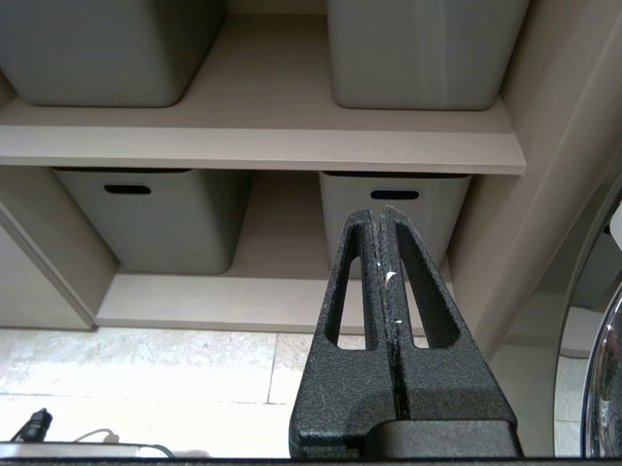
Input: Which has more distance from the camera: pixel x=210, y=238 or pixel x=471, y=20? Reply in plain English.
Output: When pixel x=471, y=20 and pixel x=210, y=238 are compared by camera distance, the farther is pixel x=210, y=238.
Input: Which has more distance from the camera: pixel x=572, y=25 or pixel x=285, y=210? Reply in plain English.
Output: When pixel x=285, y=210 and pixel x=572, y=25 are compared by camera distance, the farther is pixel x=285, y=210.
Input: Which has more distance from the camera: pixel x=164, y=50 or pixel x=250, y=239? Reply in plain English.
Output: When pixel x=250, y=239 and pixel x=164, y=50 are compared by camera distance, the farther is pixel x=250, y=239.
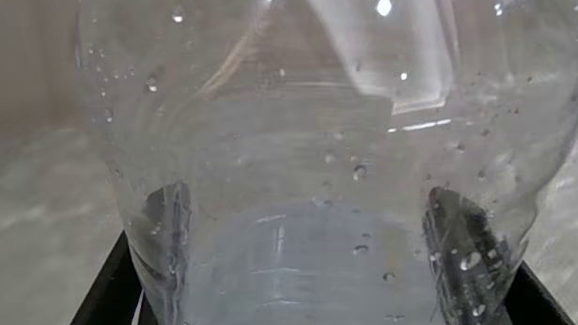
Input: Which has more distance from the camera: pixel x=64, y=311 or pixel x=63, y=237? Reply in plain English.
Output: When pixel x=63, y=237 and pixel x=64, y=311 are compared by camera distance, the farther is pixel x=63, y=237.
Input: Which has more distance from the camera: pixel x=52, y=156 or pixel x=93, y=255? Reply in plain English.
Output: When pixel x=93, y=255 and pixel x=52, y=156 are compared by camera distance, the farther is pixel x=52, y=156.
